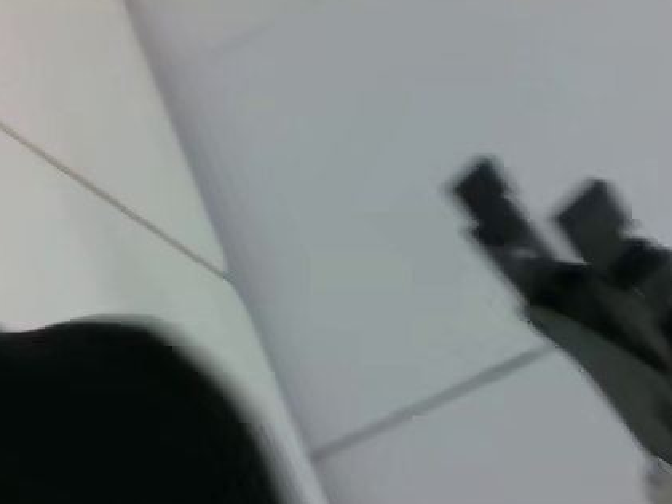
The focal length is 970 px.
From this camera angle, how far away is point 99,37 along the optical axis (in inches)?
31.27

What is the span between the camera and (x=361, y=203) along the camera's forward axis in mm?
804

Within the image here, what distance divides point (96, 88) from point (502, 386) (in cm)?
37.8

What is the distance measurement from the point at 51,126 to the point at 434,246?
1.079 ft

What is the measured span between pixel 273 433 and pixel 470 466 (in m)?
0.15

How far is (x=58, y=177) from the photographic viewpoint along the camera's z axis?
55.7cm

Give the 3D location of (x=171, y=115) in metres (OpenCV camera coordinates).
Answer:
(-0.143, -0.119, 0.851)

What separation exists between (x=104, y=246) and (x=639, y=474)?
1.397ft

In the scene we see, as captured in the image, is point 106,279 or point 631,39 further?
point 631,39

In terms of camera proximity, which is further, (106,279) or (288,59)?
(288,59)

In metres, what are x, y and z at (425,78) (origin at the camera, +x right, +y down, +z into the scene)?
(0.074, -0.143, 0.816)

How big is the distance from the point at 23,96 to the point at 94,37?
0.780ft

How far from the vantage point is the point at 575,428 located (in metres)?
0.74

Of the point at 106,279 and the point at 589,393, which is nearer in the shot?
the point at 106,279

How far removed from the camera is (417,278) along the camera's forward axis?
2.570 feet

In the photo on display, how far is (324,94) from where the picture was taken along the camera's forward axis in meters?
0.83

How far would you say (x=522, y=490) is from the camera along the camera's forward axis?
29.01 inches

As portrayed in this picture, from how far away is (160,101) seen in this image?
33.77 inches

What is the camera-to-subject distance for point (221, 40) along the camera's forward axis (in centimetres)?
85.3

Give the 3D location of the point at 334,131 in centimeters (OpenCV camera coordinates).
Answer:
(-0.1, -10.1, 82.1)

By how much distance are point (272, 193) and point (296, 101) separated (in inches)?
3.23
